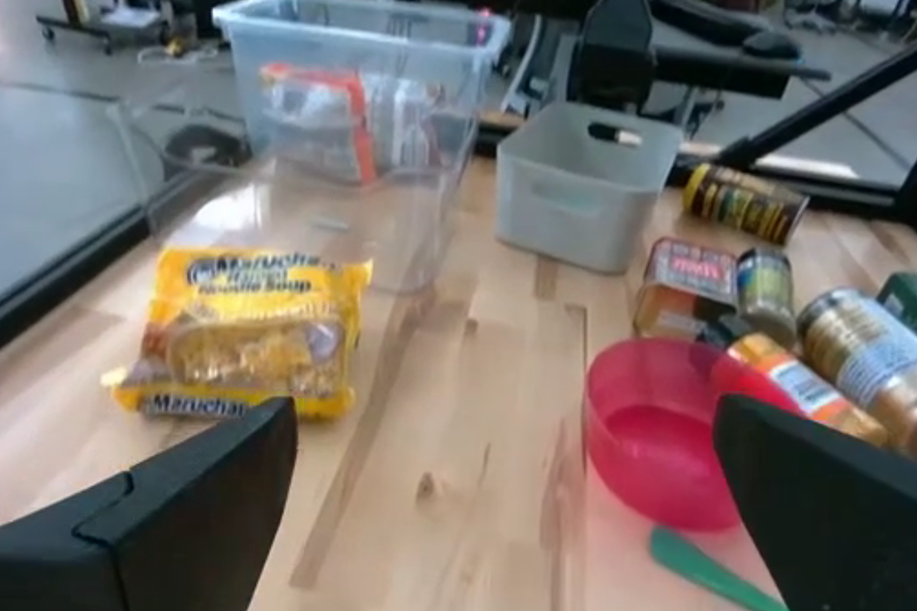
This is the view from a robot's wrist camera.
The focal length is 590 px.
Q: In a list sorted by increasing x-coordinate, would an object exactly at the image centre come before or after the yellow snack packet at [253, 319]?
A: after
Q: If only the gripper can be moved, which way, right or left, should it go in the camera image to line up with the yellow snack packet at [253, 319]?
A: left
